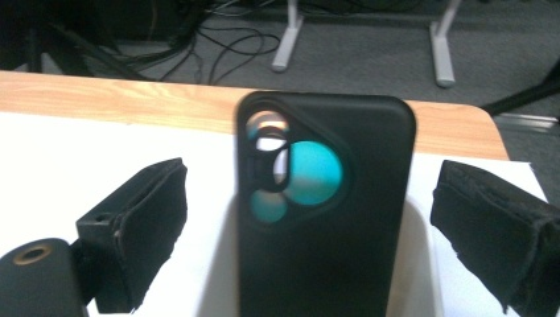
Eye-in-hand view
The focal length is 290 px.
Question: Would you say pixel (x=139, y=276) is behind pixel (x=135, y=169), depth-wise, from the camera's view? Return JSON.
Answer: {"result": false}

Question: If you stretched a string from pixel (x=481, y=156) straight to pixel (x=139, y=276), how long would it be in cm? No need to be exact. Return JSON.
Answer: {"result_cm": 33}

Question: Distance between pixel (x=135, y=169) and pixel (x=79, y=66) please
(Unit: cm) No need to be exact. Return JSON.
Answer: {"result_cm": 141}

